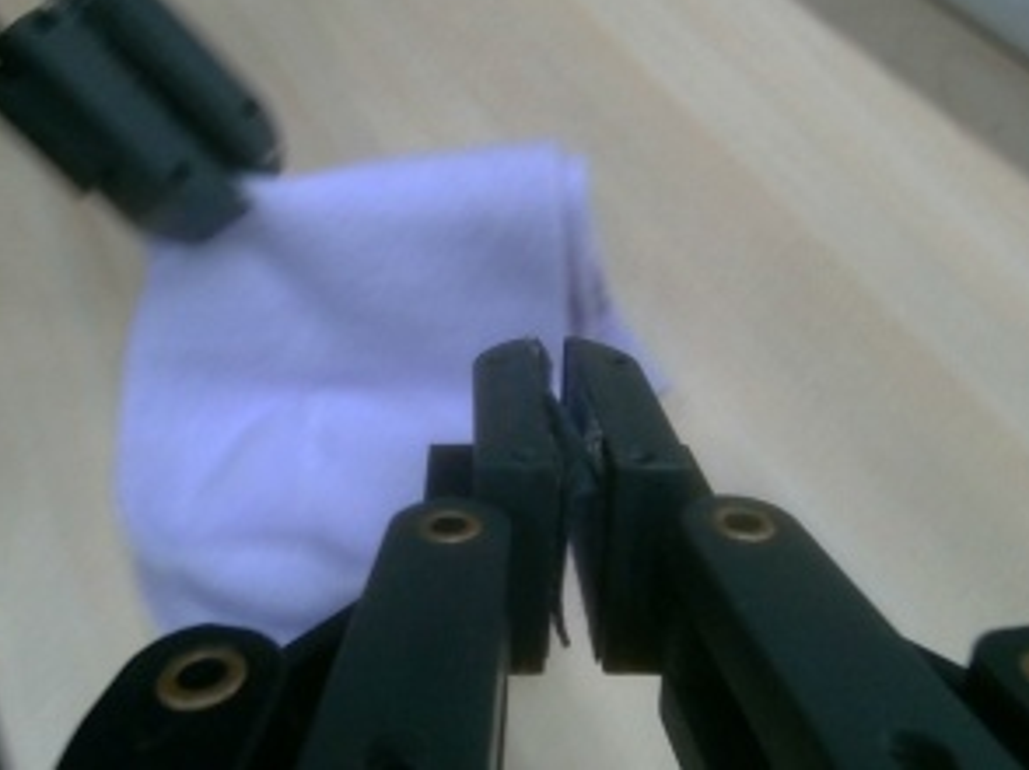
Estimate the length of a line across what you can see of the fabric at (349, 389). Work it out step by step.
Real size ≈ 10.2 cm
Opposite edges: (120, 450), (617, 318)
Apparent size = sqrt((617 - 120)^2 + (450 - 318)^2) = 514 px
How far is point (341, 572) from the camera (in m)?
0.121
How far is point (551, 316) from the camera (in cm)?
12.2
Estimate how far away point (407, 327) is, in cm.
12.8
